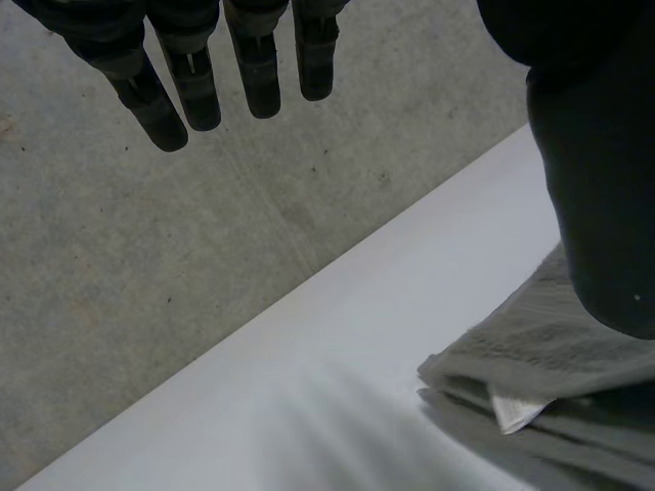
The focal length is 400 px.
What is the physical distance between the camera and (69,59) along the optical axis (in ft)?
1.770

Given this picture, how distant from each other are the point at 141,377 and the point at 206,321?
4.79 inches

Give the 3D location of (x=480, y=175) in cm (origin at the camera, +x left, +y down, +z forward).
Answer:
(-26.4, -12.8, 69.7)

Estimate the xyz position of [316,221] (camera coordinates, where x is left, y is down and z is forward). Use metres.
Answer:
(0.020, -0.047, 0.691)

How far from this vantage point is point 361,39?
2.320ft

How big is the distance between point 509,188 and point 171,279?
513 mm

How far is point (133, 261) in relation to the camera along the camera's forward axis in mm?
583

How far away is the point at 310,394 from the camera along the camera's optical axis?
39.8 cm

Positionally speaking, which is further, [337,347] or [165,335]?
[165,335]

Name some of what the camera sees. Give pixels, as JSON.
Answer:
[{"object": "white label", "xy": [515, 409]}]

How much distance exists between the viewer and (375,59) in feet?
2.360

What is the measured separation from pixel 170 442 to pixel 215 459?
3.70 inches

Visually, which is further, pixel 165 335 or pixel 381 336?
pixel 165 335

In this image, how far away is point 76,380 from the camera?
56.1cm

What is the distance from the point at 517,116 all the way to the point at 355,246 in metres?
0.476

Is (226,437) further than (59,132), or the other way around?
(59,132)

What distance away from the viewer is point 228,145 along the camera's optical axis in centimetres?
62.7

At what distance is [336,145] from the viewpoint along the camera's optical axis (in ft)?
2.291
